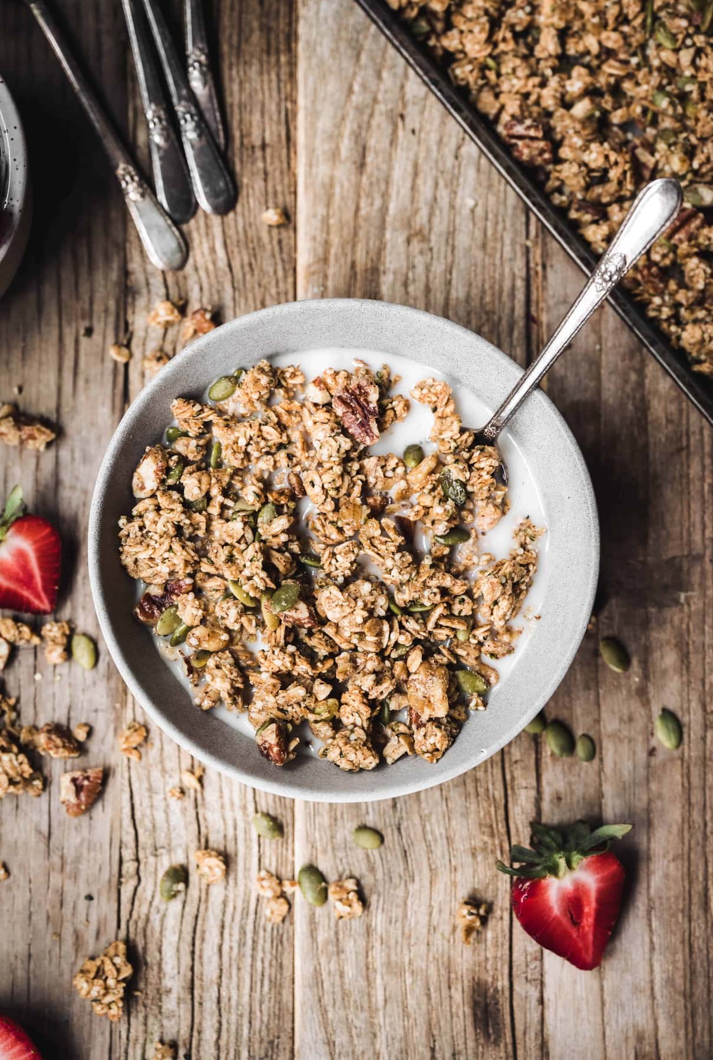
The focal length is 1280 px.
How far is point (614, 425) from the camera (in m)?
0.44
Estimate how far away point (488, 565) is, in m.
0.40
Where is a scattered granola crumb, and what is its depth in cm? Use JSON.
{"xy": [105, 980], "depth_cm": 42.0}
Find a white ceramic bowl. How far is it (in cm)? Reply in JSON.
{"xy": [522, 451], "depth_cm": 40.4}
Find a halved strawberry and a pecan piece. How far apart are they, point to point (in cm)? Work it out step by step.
Halved strawberry: pixel (569, 890), depth ~ 41.6 cm
Pecan piece: pixel (359, 410), depth ~ 39.6 cm
Offset in the image plane ~ 16.8 cm
Depth offset = 41.6 - 39.6 = 2.0 cm
Total distance = sqrt(offset in the image plane**2 + depth offset**2) = sqrt(16.8**2 + 2.0**2) = 16.9 cm
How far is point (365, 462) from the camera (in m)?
0.40
